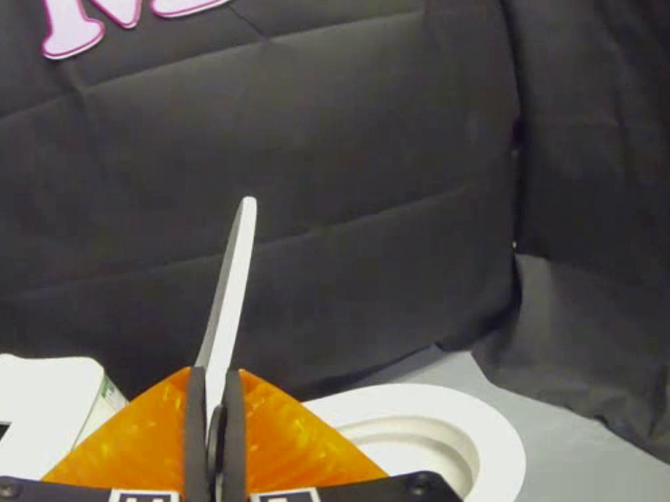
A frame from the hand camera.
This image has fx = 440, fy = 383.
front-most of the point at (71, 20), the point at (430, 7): The point at (71, 20)
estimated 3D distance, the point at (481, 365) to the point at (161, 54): 113 cm
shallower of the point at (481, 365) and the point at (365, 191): The point at (365, 191)
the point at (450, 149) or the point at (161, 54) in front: The point at (161, 54)
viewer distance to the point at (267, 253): 77 cm
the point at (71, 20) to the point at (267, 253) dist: 58 cm
